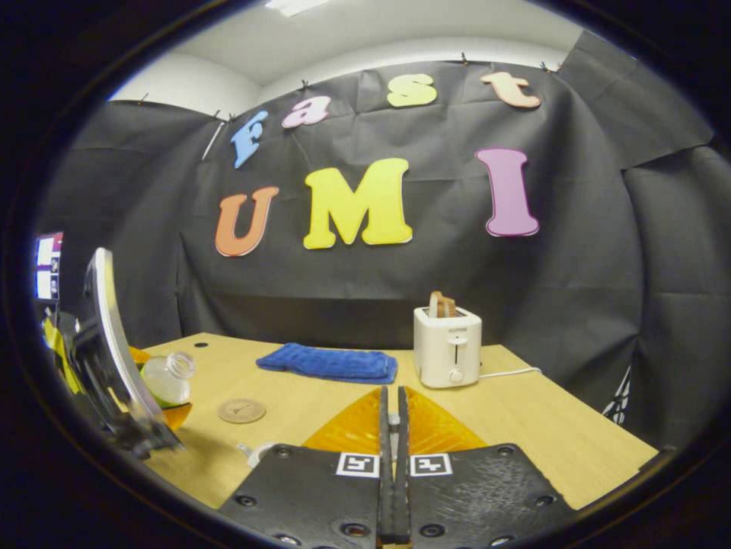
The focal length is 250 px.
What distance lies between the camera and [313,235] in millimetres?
754

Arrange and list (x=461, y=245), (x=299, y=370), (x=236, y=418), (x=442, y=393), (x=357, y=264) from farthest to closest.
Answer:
1. (x=357, y=264)
2. (x=461, y=245)
3. (x=299, y=370)
4. (x=442, y=393)
5. (x=236, y=418)

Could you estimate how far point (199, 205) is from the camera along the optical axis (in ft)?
3.146

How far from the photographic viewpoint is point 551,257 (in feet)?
1.683

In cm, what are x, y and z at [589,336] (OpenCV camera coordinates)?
(59.5, 19.0, 43.5)

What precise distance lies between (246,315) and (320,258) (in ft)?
1.223

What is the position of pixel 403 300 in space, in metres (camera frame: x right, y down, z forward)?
(0.104, 0.081, 0.660)

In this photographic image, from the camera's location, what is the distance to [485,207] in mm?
575

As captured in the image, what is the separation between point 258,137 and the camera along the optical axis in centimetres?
92.4

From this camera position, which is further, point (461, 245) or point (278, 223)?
point (278, 223)

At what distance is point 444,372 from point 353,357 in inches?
9.98

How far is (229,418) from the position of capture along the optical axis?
0.995ft

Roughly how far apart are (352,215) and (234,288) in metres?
0.525

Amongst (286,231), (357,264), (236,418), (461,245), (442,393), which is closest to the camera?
(236,418)

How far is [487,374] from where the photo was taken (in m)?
0.448

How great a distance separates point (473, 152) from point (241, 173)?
926 mm

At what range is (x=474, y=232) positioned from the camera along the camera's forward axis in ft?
1.941

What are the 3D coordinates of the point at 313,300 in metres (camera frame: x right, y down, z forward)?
(-0.159, 0.087, 0.731)

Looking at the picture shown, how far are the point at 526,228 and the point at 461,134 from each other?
40.6cm

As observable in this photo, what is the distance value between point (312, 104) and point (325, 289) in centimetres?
96.4

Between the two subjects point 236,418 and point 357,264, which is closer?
point 236,418

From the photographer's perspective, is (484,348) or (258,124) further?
(258,124)

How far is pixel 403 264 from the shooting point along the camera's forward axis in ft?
2.170
